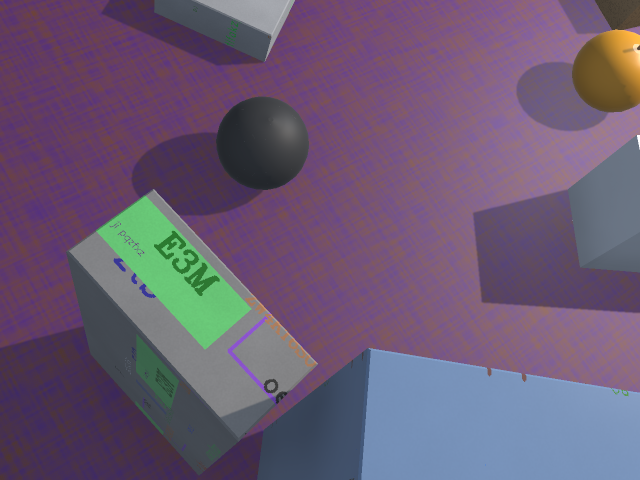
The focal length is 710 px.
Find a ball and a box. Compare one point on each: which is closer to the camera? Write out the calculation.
Ball: at (262, 143), depth: about 40.9 cm
Box: at (181, 331), depth: about 24.8 cm
Comparison: 24.8 < 40.9
Closer to the camera: box
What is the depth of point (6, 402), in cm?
37.5
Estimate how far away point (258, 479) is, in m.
0.386
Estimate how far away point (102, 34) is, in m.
0.472
